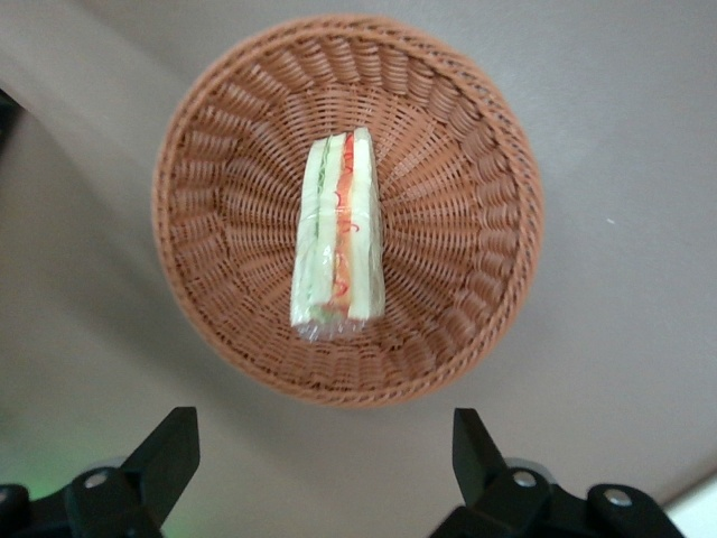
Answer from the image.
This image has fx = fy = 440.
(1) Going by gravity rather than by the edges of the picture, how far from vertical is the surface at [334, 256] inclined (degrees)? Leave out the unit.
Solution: 48
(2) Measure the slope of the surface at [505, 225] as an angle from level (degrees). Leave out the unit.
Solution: 64
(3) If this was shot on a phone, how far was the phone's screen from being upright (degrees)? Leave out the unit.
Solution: 72
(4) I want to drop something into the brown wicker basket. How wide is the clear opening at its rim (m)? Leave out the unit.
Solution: 0.273
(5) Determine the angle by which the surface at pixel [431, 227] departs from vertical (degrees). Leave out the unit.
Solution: 84
